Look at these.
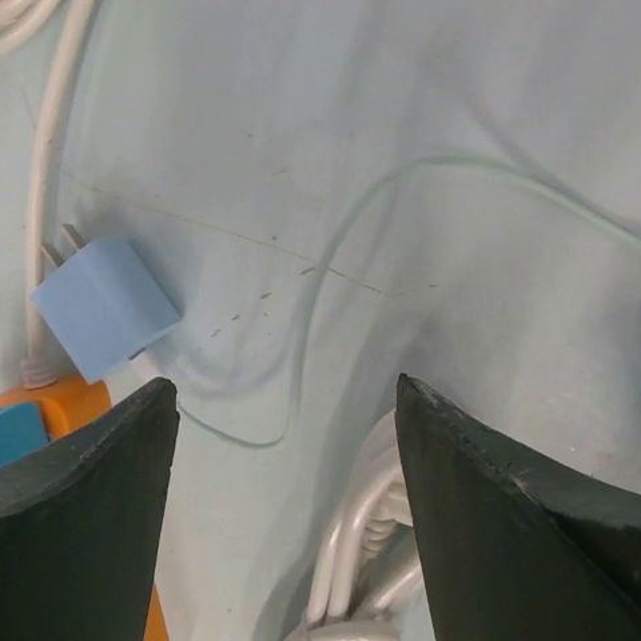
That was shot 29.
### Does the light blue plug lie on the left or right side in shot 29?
Left

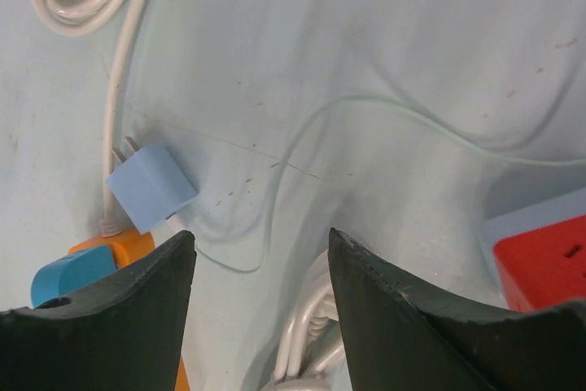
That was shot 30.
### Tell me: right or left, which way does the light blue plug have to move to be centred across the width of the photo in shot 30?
Right

